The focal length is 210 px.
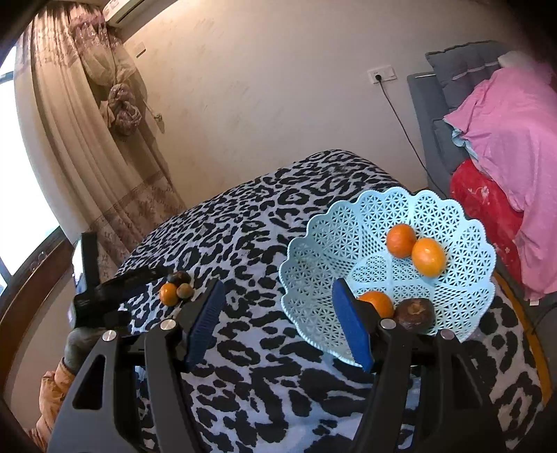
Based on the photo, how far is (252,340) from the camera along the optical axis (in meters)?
0.221

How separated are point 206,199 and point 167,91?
80.6 centimetres

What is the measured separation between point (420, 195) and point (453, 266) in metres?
0.096

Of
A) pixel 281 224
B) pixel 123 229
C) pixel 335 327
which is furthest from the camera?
pixel 123 229

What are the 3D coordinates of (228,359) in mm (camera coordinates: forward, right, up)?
(209, -55, -151)

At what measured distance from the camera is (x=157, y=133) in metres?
1.184

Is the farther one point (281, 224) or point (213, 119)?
point (213, 119)

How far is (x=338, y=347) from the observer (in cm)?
14.3

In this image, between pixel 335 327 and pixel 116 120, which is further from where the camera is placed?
pixel 116 120

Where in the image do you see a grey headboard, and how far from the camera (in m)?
(432, 139), 0.960 m

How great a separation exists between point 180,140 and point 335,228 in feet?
4.300

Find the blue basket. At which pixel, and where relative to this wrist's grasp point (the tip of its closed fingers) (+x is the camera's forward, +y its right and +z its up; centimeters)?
(327, 244), offset (13.0, 6.2, 1.7)

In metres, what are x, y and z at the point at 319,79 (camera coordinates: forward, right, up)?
(0.984, 0.246, 0.847)

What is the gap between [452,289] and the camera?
150 mm

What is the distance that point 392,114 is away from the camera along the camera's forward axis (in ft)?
3.389

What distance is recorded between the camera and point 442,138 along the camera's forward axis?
2.829 ft

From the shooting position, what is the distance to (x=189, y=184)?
138.3 centimetres

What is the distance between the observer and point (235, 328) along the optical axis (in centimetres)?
24.3

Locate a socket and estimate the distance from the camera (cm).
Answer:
[382, 75], 91.7 cm

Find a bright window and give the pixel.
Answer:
[21, 194]

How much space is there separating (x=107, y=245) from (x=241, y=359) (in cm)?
86.8

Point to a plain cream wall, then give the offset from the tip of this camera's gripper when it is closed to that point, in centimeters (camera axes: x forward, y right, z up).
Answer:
[278,87], offset (89.8, 1.4, 83.8)
